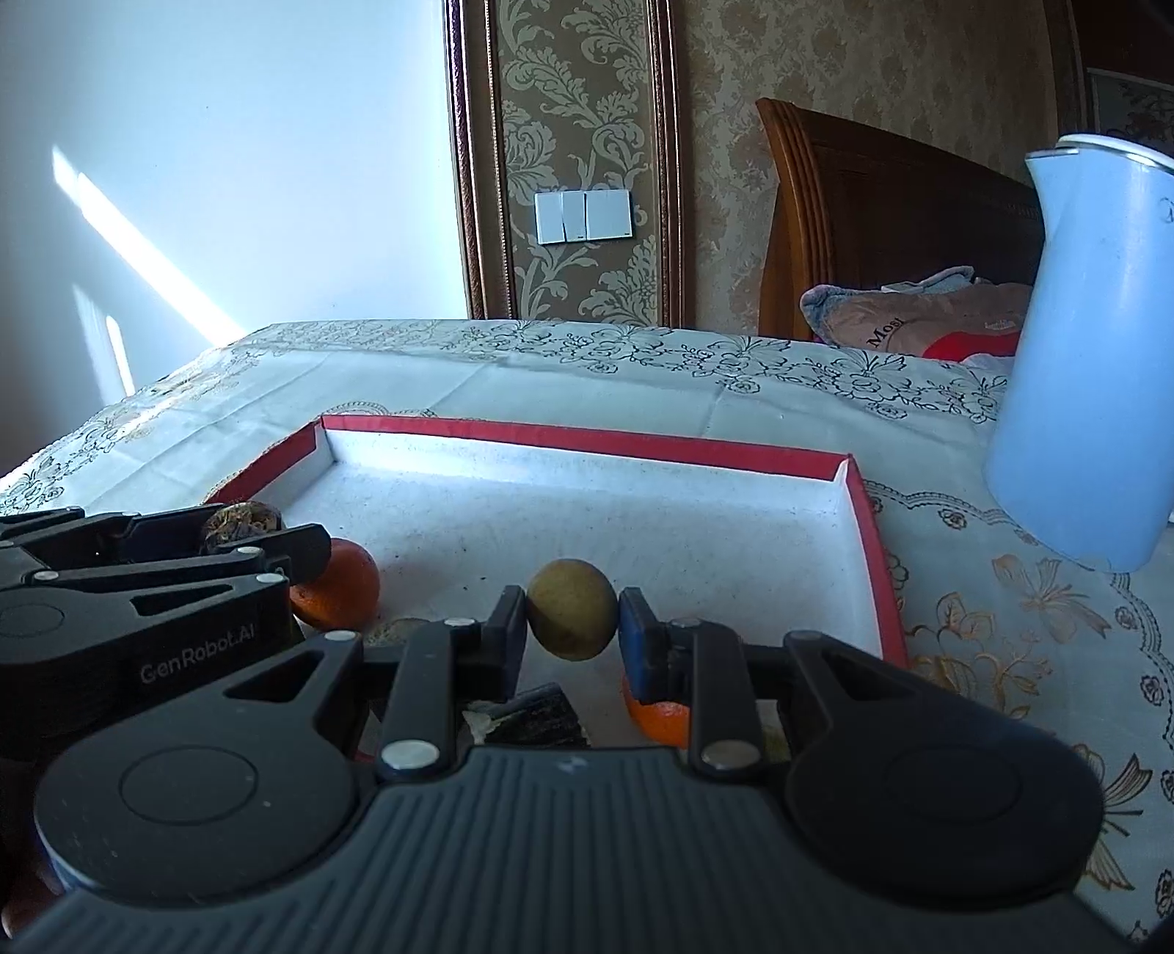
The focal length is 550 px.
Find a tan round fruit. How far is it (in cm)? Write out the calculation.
Position in the image: (572, 610)
Opposite edges: (572, 559), (572, 660)
Size in pixels = 660 - 559 = 101 px
Actual size ~ 2.6 cm
Distance = focal length * actual size / size in pixels = 550 * 2.6 / 101 = 14.2 cm
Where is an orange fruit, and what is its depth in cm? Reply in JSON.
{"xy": [344, 597], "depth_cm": 20.2}
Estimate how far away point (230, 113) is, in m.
0.643
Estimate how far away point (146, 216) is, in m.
0.661
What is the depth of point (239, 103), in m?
0.640
